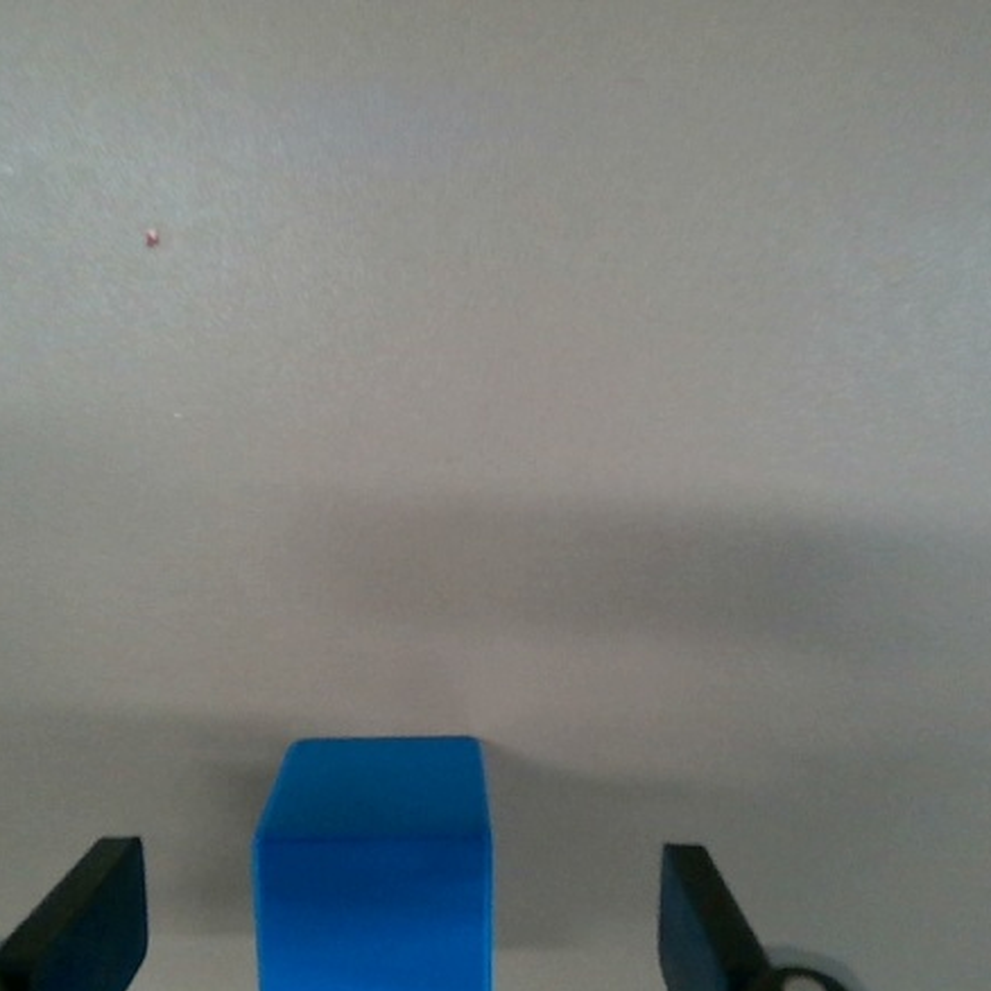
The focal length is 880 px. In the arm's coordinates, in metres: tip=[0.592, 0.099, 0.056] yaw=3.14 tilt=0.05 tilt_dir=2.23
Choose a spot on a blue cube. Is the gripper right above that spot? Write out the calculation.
Blue cube: at (376, 888)
Where the gripper would land: (413, 824)
Offset right in the picture ≈ -0.008 m
Offset up in the picture ≈ -0.011 m
Picture right, in the arm's axes = (cos(yaw), sin(yaw)) = (cos(3.14), sin(3.14)) = (-1.000, 0.002)
Picture up, in the arm's axes = (-sin(yaw), cos(yaw)) = (-0.002, -1.000)
Move = offset right * picture right + offset up * picture up = -0.008 * (-1.000, 0.002) + (-0.011) * (-0.002, -1.000) = (0.008, 0.011) m
New position = tip + move = (0.592, 0.099) + (0.008, 0.011) = (0.600, 0.110) m
Length of the move = sqrt(0.008^2 + 0.011^2) = 0.014 m
Lined up (within 0.02 m)? 0.014 < 0.02, so yes
